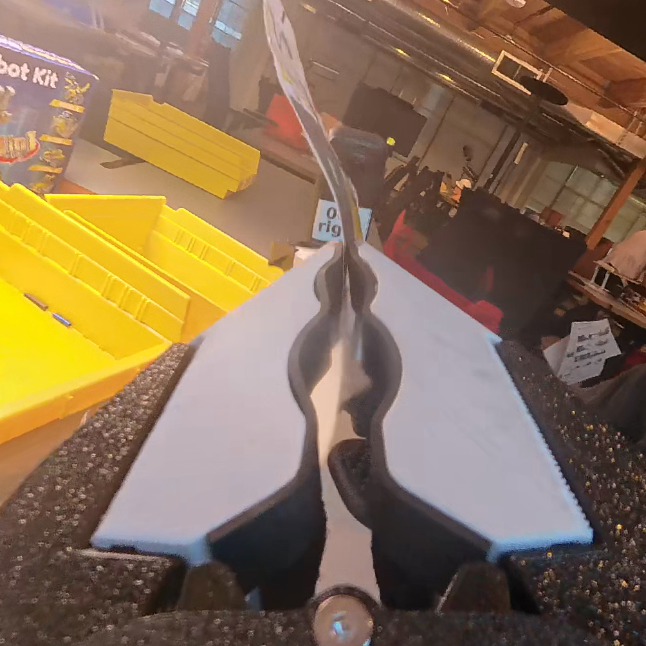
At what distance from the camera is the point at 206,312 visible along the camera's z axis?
1.807 feet

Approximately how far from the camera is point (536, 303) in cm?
139.2

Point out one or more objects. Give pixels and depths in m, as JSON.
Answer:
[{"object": "thin white strip", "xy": [295, 76], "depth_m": 0.141}, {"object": "toy kit box", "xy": [27, 109], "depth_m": 0.640}]

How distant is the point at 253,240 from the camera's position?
970mm

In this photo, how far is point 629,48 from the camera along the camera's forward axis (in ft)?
11.533

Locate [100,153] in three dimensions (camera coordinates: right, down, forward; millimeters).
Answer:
(-410, -323, 988)

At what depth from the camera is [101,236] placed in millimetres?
570

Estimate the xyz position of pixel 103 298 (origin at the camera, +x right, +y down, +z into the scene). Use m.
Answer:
(-0.226, -0.029, 0.560)

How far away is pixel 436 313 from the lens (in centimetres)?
10.3

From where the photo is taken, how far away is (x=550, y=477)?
0.234ft

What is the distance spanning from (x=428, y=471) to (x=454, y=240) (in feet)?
5.357

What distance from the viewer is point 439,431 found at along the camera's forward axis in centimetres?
7.9

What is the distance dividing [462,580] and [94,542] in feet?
0.146
